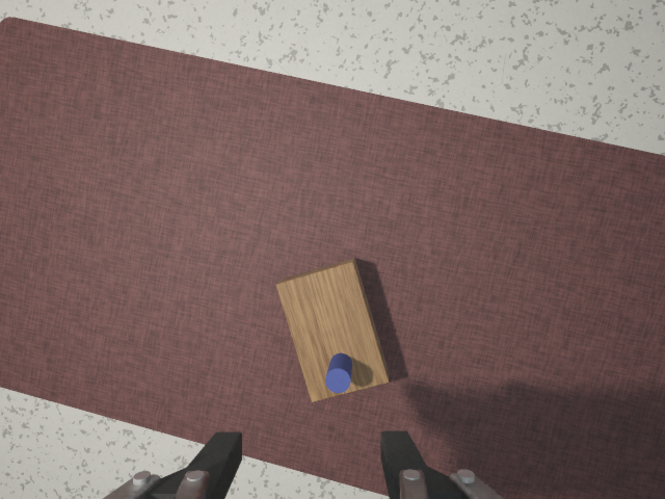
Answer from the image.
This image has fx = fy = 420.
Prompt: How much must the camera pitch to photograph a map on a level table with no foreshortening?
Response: 6°

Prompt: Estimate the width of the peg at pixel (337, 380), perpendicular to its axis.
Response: 15 millimetres

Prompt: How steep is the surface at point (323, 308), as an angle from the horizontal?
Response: 0°

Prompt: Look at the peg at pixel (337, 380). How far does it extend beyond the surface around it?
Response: 30 millimetres

